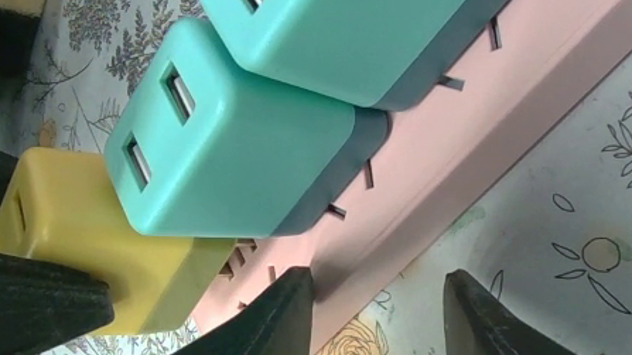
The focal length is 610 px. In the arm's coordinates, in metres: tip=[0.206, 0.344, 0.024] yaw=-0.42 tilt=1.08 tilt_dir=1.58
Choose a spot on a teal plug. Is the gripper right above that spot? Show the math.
Teal plug: at (236, 152)
Going straight down, the gripper lands at: (394, 282)
Error right in the picture: about 0.004 m
Error up in the picture: about 0.027 m
Picture right, in the arm's axes = (cos(yaw), sin(yaw)) = (cos(-0.42), sin(-0.42)) = (0.913, -0.408)
Picture up, in the arm's axes = (-sin(yaw), cos(yaw)) = (0.408, 0.913)
Move = error right * picture right + error up * picture up = 0.004 * (0.913, -0.408) + 0.027 * (0.408, 0.913) = (0.015, 0.023) m
Goal = tip + move = (0.206, 0.344) + (0.015, 0.023) = (0.221, 0.367) m
Length of the move = sqrt(0.015^2 + 0.023^2) = 0.027 m
Lined up (within 0.02 m)? 0.027 >= 0.02, so no
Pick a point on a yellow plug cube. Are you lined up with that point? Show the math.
Yellow plug cube: at (61, 224)
Going straight down, the gripper lands at: (394, 282)
Error right in the picture: about -0.027 m
Error up in the picture: about 0.014 m
Picture right, in the arm's axes = (cos(yaw), sin(yaw)) = (cos(-0.42), sin(-0.42)) = (0.913, -0.408)
Picture up, in the arm's axes = (-sin(yaw), cos(yaw)) = (0.408, 0.913)
Move = error right * picture right + error up * picture up = -0.027 * (0.913, -0.408) + 0.014 * (0.408, 0.913) = (-0.019, 0.024) m
Goal = tip + move = (0.206, 0.344) + (-0.019, 0.024) = (0.187, 0.368) m
Length of the move = sqrt((-0.019)^2 + 0.024^2) = 0.031 m
Lined up (within 0.02 m)? 0.031 >= 0.02, so no
